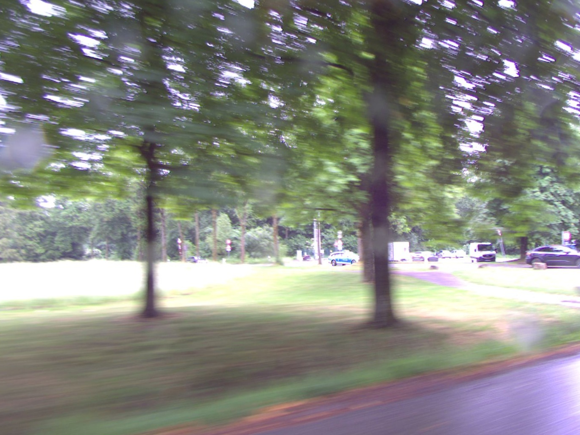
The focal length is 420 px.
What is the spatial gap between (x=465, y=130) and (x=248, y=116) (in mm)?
6882

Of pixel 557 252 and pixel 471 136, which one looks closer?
pixel 471 136

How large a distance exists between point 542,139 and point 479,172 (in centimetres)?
253

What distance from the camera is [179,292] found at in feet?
61.9

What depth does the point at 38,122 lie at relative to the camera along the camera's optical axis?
9.93 metres

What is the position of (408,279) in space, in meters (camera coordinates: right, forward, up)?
(6.18, 21.28, -3.09)

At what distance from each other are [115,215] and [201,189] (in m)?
80.7

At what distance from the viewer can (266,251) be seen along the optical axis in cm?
6908

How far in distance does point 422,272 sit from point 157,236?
19638 mm

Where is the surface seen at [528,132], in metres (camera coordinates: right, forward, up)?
(4.84, 8.19, 1.65)

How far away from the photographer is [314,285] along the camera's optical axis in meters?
19.3

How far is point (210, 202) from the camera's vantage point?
449 centimetres

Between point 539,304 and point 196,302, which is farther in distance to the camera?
point 196,302

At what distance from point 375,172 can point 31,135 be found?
26.6ft

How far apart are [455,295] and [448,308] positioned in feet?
8.55

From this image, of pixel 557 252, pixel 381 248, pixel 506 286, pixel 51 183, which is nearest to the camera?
pixel 381 248

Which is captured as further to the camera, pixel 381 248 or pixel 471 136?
pixel 471 136

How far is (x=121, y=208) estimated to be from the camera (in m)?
75.7

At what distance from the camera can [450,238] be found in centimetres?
1010

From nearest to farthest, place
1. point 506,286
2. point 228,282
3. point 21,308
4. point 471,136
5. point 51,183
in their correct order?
point 471,136 < point 51,183 < point 21,308 < point 506,286 < point 228,282

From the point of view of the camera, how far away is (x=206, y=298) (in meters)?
16.3

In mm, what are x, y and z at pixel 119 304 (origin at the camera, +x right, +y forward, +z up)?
(-5886, 14857, -2919)

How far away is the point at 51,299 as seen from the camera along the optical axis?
1538 cm
